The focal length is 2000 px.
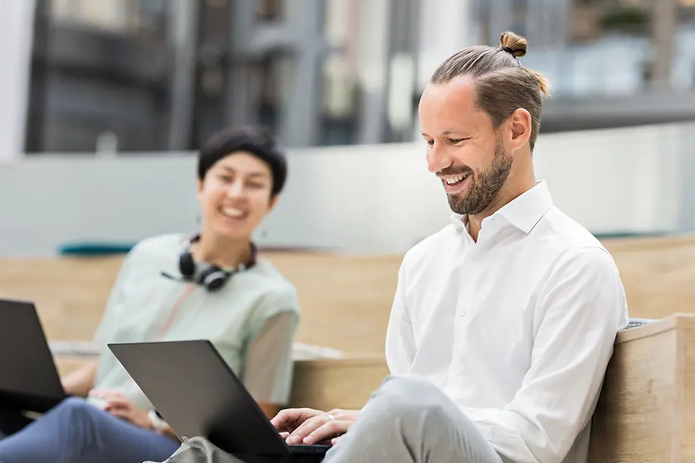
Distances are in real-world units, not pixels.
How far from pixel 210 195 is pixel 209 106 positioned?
511 centimetres

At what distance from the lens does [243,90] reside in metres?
10.5

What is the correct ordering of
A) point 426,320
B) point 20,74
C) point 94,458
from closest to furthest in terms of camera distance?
1. point 426,320
2. point 94,458
3. point 20,74

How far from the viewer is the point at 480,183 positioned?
10.9 ft

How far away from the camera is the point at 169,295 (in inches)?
208

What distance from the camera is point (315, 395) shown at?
197 inches

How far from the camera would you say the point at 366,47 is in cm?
991

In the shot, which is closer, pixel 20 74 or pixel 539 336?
pixel 539 336

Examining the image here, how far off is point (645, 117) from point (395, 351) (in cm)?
787

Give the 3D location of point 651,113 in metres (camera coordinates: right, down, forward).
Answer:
(1.74, -0.68, 11.39)

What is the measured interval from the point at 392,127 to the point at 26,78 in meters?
2.20

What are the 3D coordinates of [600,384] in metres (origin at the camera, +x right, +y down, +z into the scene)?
(0.39, 0.23, 3.06)

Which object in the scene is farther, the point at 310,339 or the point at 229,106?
the point at 229,106

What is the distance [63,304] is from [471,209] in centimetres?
456

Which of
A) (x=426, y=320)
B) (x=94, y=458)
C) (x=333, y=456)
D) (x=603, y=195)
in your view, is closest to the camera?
(x=333, y=456)

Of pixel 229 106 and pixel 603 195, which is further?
pixel 229 106

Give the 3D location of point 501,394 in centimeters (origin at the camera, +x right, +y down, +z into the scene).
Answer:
(24, 26, 315)

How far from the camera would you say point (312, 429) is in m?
3.11

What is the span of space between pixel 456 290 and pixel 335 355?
2.39 metres

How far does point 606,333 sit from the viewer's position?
3002 millimetres

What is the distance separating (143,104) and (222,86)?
44 cm

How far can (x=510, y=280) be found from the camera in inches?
128

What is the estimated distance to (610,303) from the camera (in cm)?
303
